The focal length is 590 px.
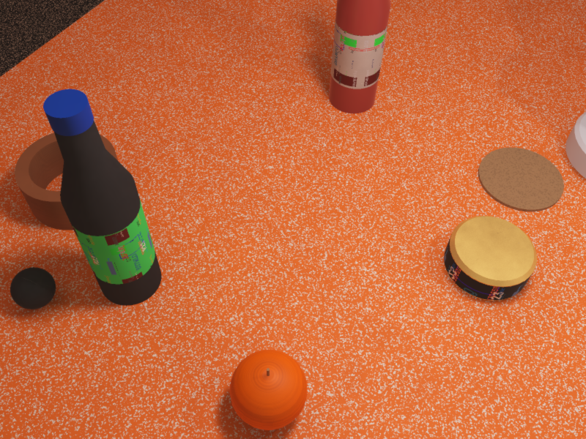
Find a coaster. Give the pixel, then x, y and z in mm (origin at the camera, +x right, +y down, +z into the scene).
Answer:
(521, 179), at (262, -46, 681)

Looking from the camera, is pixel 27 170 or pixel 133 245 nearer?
pixel 133 245

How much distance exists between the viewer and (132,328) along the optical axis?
562mm

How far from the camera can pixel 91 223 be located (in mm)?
472

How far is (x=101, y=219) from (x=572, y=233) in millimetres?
485

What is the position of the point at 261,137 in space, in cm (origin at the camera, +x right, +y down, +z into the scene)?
(-3.8, -10.0, 72.1)

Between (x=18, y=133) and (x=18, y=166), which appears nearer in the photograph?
(x=18, y=166)

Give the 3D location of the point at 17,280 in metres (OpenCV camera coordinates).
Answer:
(-0.255, 0.056, 0.548)

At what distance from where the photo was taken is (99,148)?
44.1 cm

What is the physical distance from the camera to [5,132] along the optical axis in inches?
28.28

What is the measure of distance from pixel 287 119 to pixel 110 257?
0.32 m

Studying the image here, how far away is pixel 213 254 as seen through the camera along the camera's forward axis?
615 millimetres

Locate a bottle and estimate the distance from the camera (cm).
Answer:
(102, 204), 46.3 cm

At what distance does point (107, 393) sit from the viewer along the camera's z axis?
1.717ft

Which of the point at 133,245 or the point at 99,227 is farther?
the point at 133,245

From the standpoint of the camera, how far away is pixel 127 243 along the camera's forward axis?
0.51 metres

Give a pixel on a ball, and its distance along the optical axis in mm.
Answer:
(33,288), 546 mm

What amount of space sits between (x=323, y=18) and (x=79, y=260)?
19.87 inches

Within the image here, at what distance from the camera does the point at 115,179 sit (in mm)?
463

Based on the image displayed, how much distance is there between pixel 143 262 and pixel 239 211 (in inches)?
5.65

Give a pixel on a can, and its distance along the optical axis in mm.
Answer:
(489, 257), 577 mm
